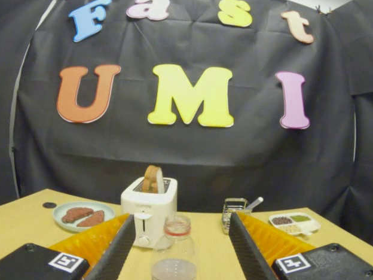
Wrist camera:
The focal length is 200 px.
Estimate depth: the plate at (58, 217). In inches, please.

17.9 inches

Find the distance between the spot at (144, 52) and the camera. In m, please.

0.792 metres

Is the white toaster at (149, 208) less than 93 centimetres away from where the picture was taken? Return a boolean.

true

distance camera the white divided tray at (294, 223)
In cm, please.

51.2 centimetres

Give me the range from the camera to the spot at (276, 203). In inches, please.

29.8 inches

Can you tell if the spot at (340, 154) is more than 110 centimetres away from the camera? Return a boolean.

false

